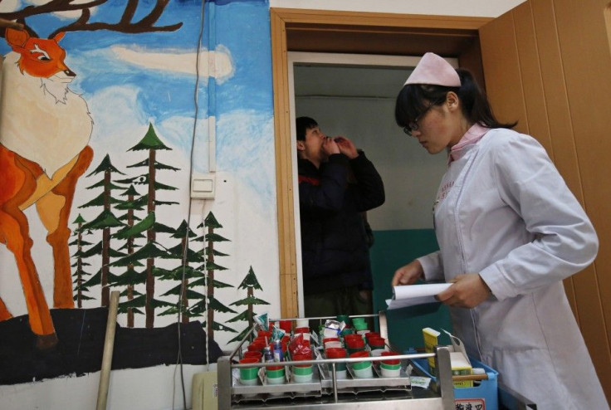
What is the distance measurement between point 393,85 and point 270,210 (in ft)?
5.98

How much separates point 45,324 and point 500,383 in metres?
1.22

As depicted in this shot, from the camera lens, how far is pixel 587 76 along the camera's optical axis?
44.7 inches

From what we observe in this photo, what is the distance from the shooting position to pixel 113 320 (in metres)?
1.16

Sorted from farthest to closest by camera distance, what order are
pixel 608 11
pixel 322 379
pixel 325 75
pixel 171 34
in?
1. pixel 325 75
2. pixel 171 34
3. pixel 608 11
4. pixel 322 379

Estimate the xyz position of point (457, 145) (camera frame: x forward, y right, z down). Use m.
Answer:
(0.99, 0.38, -0.15)

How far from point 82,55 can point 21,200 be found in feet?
1.67

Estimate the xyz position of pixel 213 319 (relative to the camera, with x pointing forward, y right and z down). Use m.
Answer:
(1.23, -0.28, 0.35)

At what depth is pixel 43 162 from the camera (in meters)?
1.24

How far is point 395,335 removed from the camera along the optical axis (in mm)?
2537

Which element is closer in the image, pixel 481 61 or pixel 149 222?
pixel 149 222

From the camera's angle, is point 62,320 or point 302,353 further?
point 62,320

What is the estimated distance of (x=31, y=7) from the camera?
132cm

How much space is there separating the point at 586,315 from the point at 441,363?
2.63 feet

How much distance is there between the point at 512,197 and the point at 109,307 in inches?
44.1

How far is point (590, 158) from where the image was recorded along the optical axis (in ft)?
3.70

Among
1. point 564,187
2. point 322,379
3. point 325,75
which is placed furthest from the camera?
point 325,75

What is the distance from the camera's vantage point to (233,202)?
129 cm

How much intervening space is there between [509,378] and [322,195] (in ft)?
2.68

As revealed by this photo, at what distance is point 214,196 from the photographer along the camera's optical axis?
4.17ft

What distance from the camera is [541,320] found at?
0.85 meters

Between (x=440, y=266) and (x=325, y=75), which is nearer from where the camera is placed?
(x=440, y=266)

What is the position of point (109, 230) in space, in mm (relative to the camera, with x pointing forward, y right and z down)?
(1238, -607, 79)
